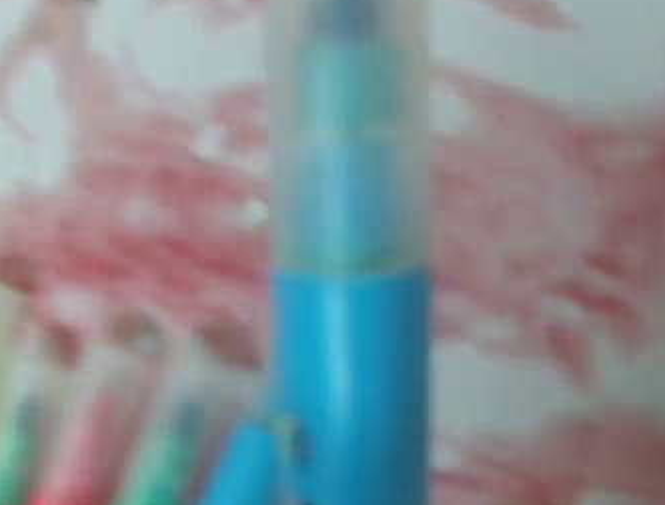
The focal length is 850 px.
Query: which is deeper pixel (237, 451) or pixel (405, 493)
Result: pixel (237, 451)
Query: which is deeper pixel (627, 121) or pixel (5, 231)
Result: pixel (5, 231)
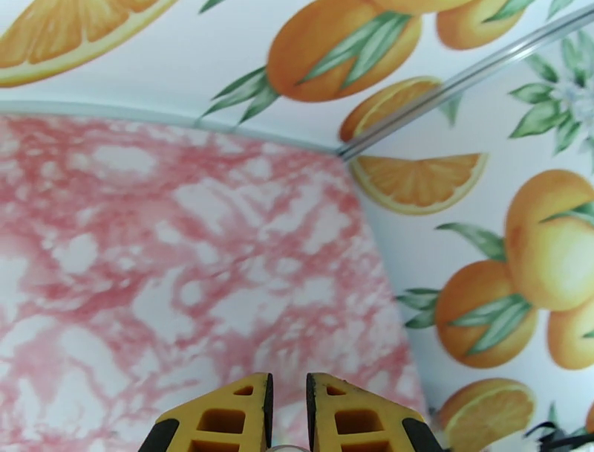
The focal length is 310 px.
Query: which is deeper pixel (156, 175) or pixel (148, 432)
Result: pixel (156, 175)
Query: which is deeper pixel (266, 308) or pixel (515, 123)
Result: pixel (515, 123)
